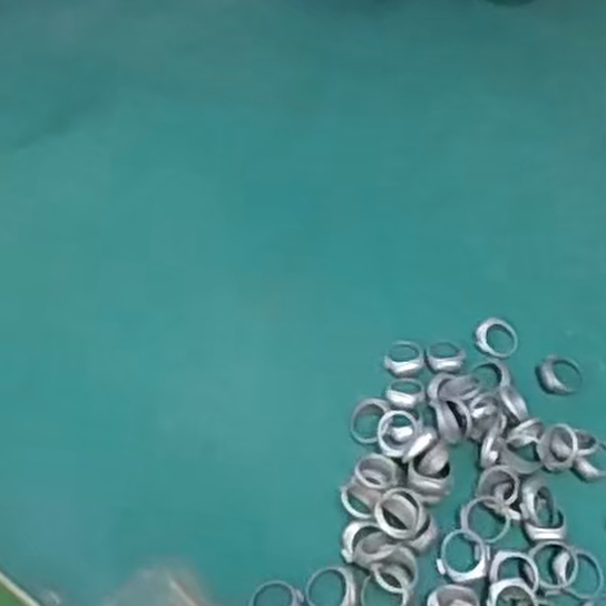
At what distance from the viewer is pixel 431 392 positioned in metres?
0.473

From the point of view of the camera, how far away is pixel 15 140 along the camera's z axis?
0.607 metres

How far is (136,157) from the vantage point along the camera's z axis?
60.4 centimetres

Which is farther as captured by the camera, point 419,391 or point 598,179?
point 598,179

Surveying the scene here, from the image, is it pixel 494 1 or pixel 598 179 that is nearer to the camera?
pixel 598 179

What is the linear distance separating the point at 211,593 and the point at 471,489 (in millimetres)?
133

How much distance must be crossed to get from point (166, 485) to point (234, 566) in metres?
0.060

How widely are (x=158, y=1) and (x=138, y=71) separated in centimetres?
9.6

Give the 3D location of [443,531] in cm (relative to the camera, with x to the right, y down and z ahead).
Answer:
(6.8, 10.9, 43.0)

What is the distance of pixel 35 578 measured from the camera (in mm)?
438

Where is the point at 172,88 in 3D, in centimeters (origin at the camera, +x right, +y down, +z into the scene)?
(-9.8, -16.0, 65.0)

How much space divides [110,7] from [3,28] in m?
0.084

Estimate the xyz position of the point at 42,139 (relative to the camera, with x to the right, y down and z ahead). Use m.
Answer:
(-0.179, -0.113, 0.607)

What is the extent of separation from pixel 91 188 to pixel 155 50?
0.150 m

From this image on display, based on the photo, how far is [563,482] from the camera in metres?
0.443

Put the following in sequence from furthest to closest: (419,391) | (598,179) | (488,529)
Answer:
1. (598,179)
2. (419,391)
3. (488,529)

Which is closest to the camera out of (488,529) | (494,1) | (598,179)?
(488,529)

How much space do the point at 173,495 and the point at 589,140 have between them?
36.5 centimetres

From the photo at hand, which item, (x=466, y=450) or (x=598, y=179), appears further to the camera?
(x=598, y=179)

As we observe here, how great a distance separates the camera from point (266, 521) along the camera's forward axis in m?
0.446

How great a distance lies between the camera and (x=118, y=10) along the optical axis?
2.305 feet

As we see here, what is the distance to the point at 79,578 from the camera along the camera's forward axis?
1.436 feet

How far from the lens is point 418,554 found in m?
0.422
